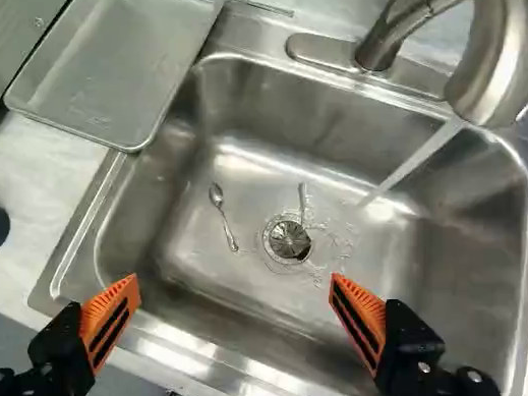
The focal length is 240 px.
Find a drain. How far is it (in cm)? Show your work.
Location: (289, 241)
Edge pixels: (267, 241), (310, 241)
Apparent size = 310 − 267 = 43 px
True size ≈ 9.1 cm
Distance = focal length × true size ÷ apparent size = 240 × 9.1 ÷ 43 = 50.8 cm
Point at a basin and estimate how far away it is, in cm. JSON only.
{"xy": [296, 139], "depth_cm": 46.3}
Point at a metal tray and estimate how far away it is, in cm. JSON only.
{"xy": [106, 71], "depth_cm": 35.9}
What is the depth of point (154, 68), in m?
0.356
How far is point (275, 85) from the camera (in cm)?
37.9
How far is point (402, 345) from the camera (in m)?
0.107
